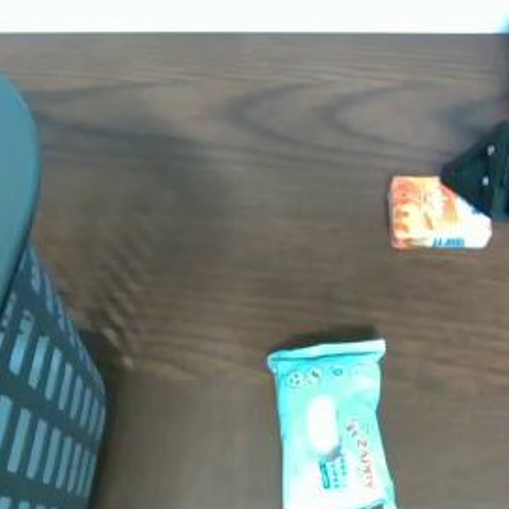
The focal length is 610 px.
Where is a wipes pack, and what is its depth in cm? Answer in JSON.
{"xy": [337, 483], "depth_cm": 39.2}
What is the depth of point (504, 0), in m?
0.546
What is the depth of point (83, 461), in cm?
37.9
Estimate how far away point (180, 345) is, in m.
0.472
